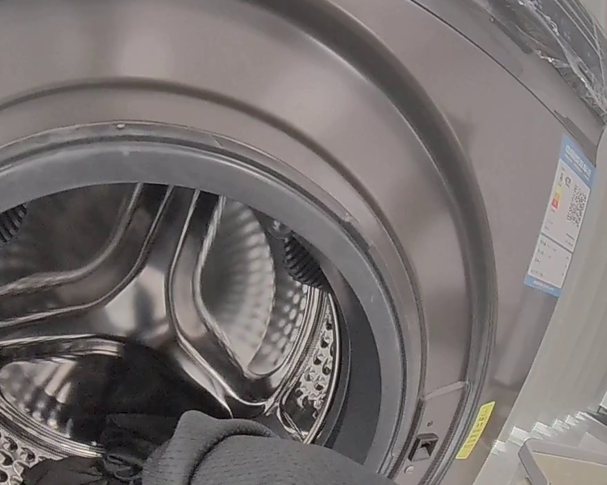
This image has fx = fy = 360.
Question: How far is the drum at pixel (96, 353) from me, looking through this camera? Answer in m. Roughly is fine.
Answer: 0.39 m

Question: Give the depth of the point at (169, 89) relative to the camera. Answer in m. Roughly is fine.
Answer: 0.14 m

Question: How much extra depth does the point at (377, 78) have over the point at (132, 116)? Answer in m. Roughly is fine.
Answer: 0.03 m

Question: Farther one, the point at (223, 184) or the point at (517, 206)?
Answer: the point at (517, 206)

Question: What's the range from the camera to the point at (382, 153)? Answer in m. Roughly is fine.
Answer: 0.17 m

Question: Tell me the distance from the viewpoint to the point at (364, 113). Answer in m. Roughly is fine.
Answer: 0.17 m

